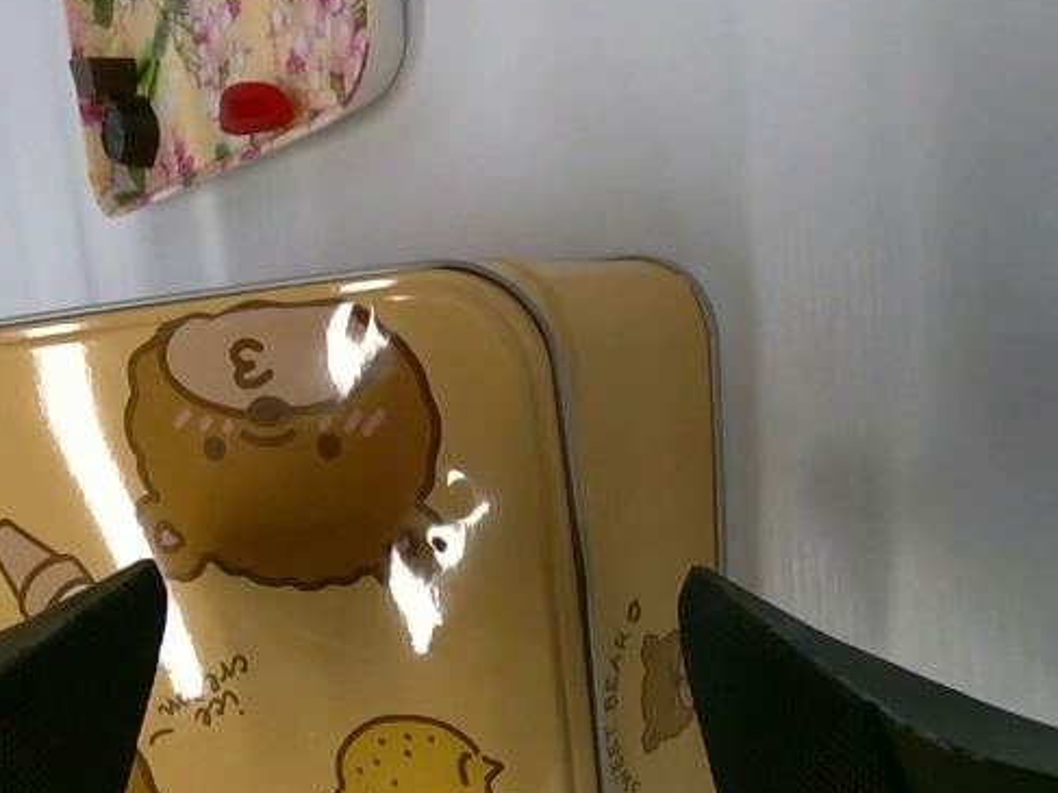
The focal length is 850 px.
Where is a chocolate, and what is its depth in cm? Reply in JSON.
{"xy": [131, 131], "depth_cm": 34.2}
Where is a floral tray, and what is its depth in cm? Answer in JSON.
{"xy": [203, 66], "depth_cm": 30.8}
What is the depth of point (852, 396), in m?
0.158
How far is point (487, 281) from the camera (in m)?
0.122
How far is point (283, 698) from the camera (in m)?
0.157
